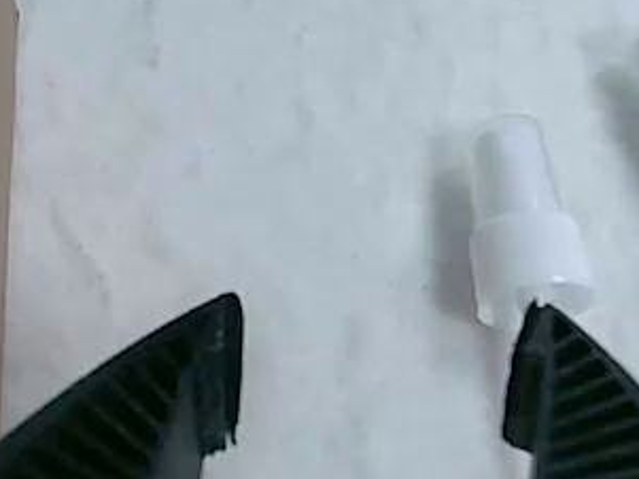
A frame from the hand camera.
**Question:** How far back from the lens is the spot at pixel <408, 227>? Answer in mm.
**Answer:** 208 mm from the camera.

**Question:** camera to the spot at pixel <351, 73> distance pls
Answer in mm.
**Answer:** 226 mm.

**Question:** Is the spot at pixel <359, 143> nearer than 290 mm to the camera or not? Return a boolean.
**Answer:** True

**Question:** What's the camera's distance to the spot at pixel <389, 223>? Answer in mm.
**Answer:** Close to 208 mm.

